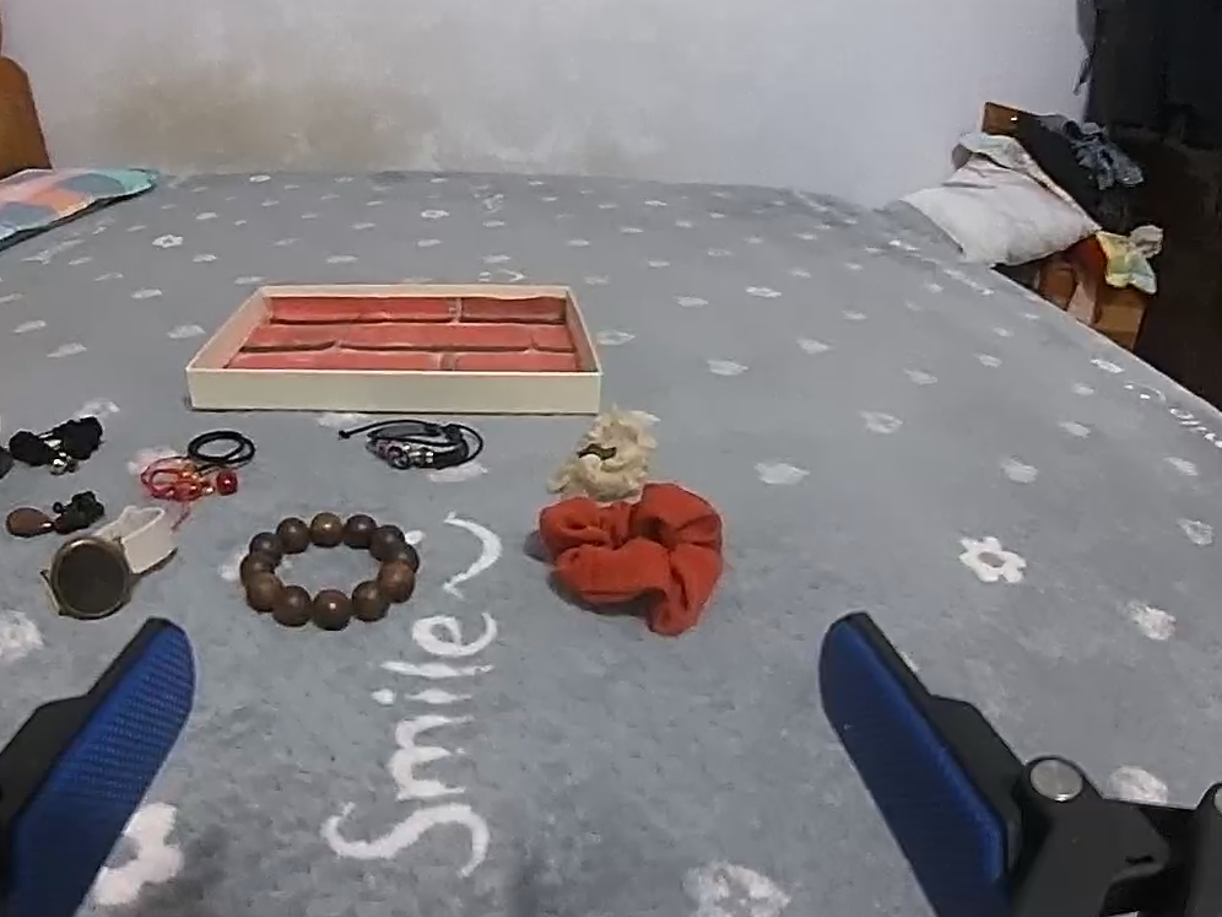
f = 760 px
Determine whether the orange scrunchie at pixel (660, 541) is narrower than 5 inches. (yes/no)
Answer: yes
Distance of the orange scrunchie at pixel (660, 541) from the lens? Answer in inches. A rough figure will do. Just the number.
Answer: 15
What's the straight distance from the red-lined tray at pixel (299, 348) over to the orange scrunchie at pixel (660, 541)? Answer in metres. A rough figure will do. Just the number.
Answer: 0.44
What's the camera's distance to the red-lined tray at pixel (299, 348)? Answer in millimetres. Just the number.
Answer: 703
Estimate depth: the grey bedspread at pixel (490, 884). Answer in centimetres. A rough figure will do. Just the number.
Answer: 22
